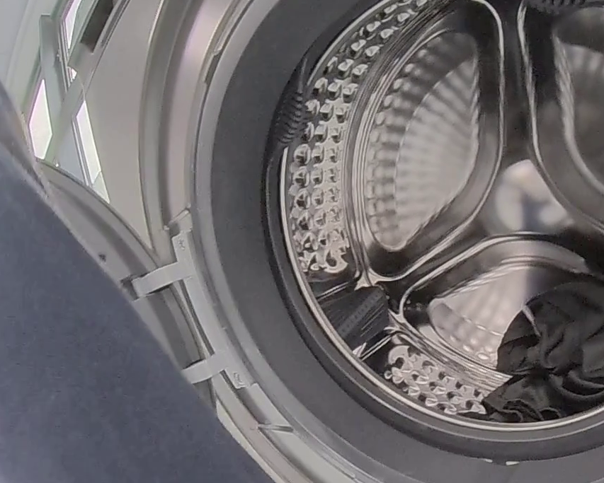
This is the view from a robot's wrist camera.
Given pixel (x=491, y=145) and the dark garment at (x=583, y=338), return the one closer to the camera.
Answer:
The nearer one is the dark garment at (x=583, y=338).
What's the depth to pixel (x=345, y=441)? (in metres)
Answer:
That's 0.221 m.
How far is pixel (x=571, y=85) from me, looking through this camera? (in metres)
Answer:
It's roughly 0.314 m from the lens.
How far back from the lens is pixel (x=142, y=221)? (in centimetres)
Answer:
Estimated at 32.9 cm.
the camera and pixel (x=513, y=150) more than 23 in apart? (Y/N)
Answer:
N
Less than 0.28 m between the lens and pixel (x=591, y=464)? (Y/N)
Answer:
Y
